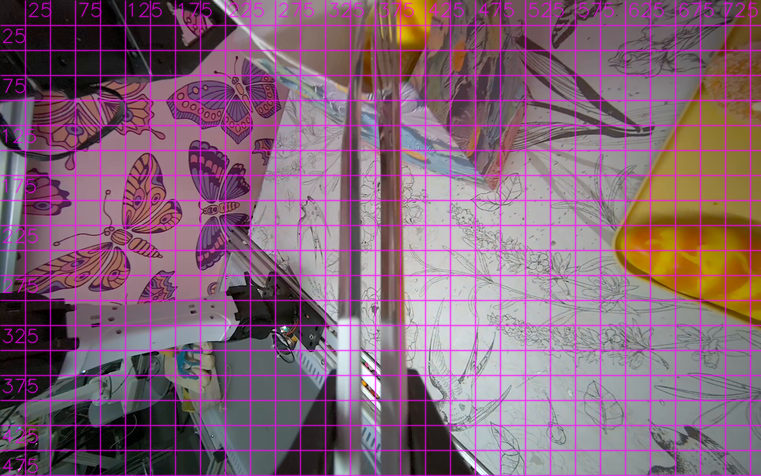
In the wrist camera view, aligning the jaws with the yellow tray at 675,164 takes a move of 302 mm right and 26 mm up.
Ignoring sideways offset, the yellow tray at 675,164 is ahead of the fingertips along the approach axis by 209 mm.
